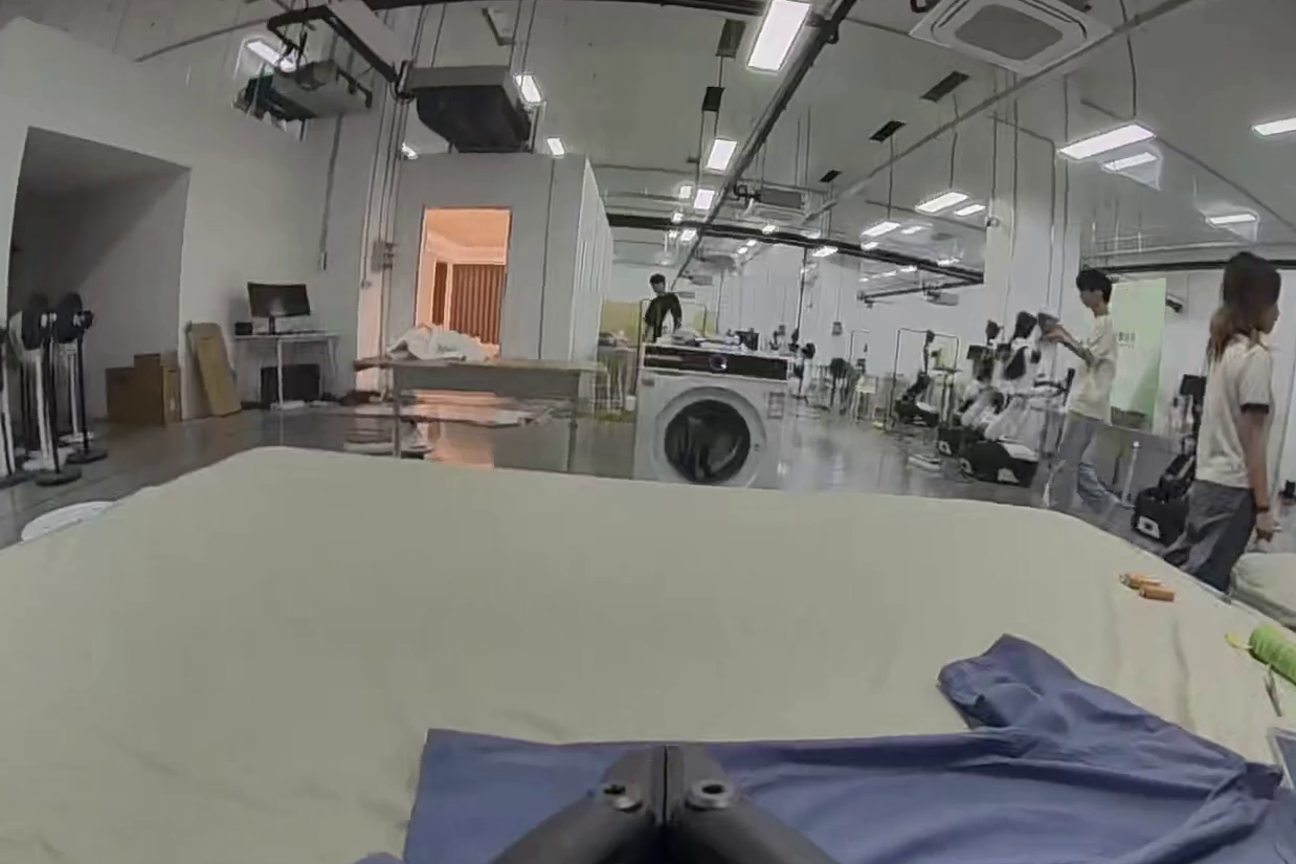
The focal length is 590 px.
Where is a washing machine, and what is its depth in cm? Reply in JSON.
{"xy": [713, 406], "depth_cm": 236.9}
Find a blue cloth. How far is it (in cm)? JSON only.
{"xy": [1063, 825], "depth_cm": 32.9}
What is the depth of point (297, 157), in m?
5.21
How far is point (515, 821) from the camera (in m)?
0.33
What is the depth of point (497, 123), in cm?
551.2
